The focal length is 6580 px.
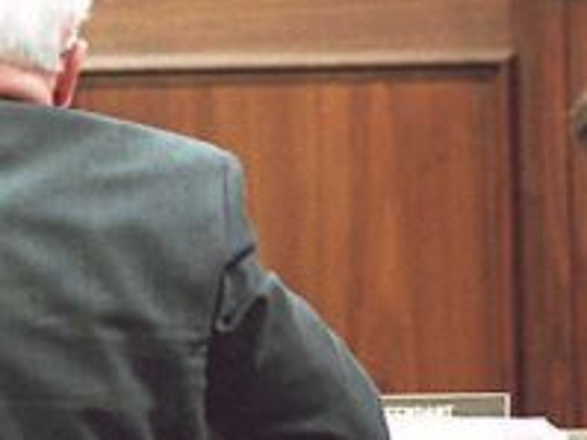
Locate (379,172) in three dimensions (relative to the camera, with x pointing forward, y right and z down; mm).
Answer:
(10019, 130, -72)

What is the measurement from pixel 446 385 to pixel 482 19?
0.57 m

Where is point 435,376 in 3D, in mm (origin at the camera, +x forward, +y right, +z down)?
(9962, 214, 237)

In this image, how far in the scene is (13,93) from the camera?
6481mm

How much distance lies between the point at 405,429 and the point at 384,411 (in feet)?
0.35

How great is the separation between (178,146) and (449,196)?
12.4 ft

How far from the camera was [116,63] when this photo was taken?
10.1m

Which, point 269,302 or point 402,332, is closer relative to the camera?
point 269,302

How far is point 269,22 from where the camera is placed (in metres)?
10.1

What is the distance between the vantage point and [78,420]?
5.95 m

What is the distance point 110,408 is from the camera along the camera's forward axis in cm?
597

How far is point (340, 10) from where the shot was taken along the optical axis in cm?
1008

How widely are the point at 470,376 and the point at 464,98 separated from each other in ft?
1.42

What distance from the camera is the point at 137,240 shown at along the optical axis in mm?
6135

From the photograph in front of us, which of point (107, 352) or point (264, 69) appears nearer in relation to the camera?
point (107, 352)

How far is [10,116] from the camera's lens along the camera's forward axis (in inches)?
246

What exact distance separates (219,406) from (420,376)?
3672mm

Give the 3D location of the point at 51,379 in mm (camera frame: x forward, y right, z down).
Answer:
(5956, -219, 144)

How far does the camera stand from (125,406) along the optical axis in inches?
236

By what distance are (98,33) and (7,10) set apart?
3.63 metres

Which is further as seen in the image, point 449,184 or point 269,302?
point 449,184
